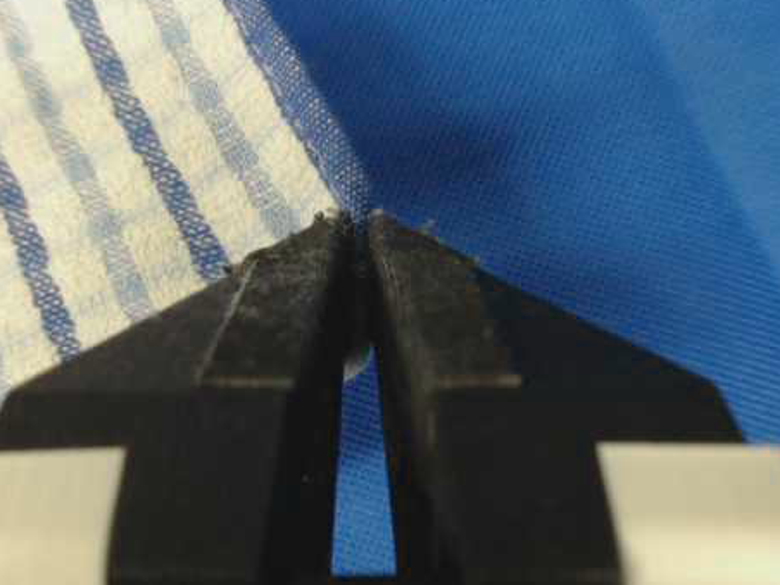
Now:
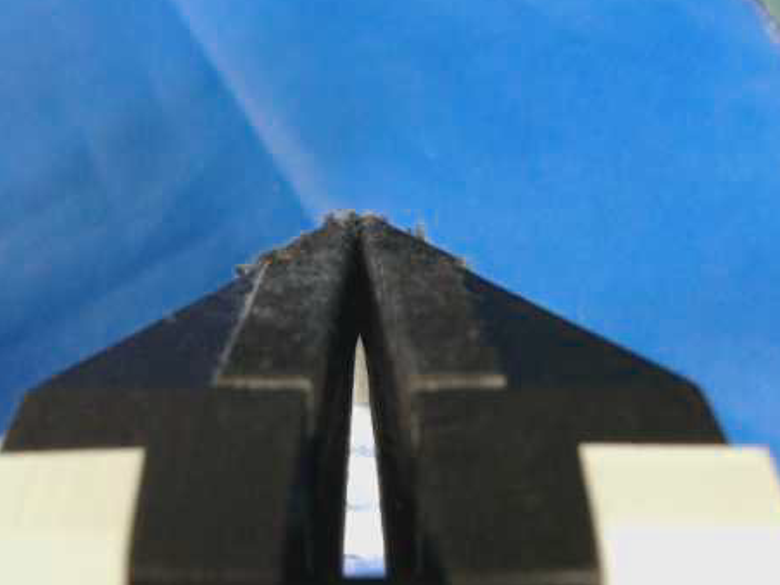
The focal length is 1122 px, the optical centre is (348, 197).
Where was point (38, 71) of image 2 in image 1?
out of view
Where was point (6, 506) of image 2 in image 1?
on the gripper
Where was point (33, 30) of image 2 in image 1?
out of view
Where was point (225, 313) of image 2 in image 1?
on the gripper
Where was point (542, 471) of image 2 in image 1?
on the gripper
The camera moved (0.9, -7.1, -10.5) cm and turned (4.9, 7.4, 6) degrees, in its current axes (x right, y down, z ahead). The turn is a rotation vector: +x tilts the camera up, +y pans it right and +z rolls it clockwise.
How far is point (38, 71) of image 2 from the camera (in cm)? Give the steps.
Same point in image 1: out of view, so can't triangulate
Estimated depth ≈ 34.0 cm
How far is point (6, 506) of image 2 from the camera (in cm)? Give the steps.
Same point in image 1: it moves with the camera, so can't triangulate
Estimated depth ≈ 7.2 cm
